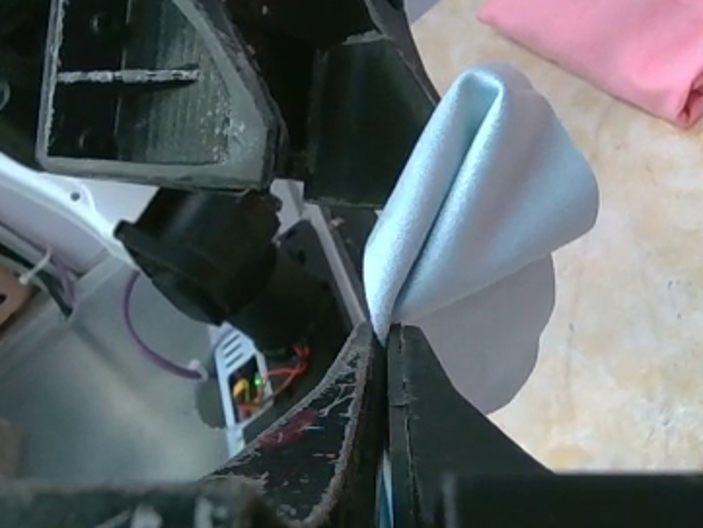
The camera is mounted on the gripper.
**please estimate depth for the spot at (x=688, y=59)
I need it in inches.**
17.4 in.

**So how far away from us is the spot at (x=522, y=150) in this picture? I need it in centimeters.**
15.3 cm.

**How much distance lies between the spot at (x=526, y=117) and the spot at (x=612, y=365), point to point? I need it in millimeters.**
273 mm.

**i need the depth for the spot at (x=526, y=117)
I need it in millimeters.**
154 mm.

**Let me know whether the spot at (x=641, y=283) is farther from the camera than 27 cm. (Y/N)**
Y.

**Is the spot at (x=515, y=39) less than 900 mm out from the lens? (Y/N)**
Y.

